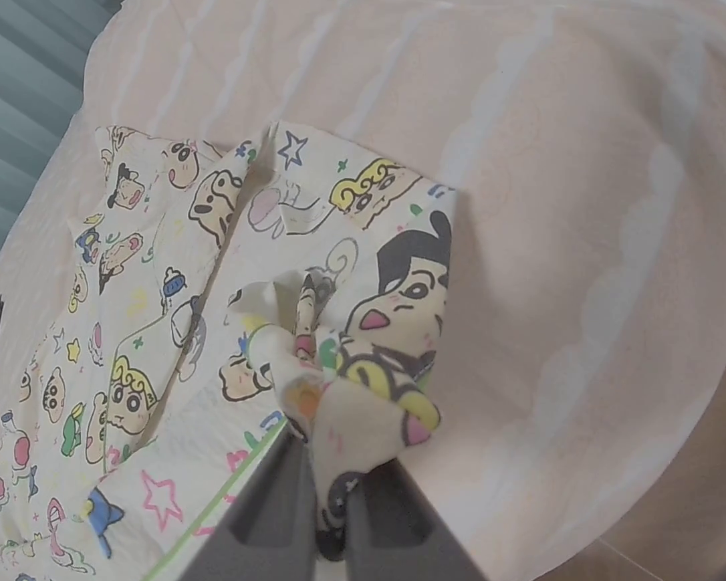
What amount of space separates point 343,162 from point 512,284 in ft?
0.325

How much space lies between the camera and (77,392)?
246 millimetres

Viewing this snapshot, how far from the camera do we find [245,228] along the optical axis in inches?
7.57

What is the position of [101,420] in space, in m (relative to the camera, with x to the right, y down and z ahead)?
(-0.185, 0.102, 0.205)

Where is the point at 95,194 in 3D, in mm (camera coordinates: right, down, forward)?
(-349, -116, 359)

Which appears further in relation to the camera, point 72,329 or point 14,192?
point 14,192

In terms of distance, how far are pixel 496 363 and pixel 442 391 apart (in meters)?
0.021

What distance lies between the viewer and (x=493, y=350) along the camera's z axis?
12.0 centimetres

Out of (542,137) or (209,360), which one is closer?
(542,137)

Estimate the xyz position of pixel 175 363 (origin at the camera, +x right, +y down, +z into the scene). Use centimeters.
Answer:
(-10.7, 4.5, 18.3)

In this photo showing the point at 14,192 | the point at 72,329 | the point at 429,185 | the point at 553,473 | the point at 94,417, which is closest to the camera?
the point at 553,473

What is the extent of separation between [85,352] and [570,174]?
1.242ft

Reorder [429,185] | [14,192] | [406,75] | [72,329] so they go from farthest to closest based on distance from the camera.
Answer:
[14,192]
[72,329]
[406,75]
[429,185]

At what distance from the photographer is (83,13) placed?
84.6 cm

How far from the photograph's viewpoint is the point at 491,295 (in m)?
0.124

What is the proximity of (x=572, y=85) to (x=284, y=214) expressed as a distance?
15.4 centimetres

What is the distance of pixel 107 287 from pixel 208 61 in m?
0.225

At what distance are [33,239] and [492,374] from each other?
90.4 centimetres

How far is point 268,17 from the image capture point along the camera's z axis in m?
0.225

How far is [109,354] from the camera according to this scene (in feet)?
0.728

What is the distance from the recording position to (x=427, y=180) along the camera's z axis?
0.136 m

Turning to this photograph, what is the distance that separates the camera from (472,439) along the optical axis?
0.117 metres
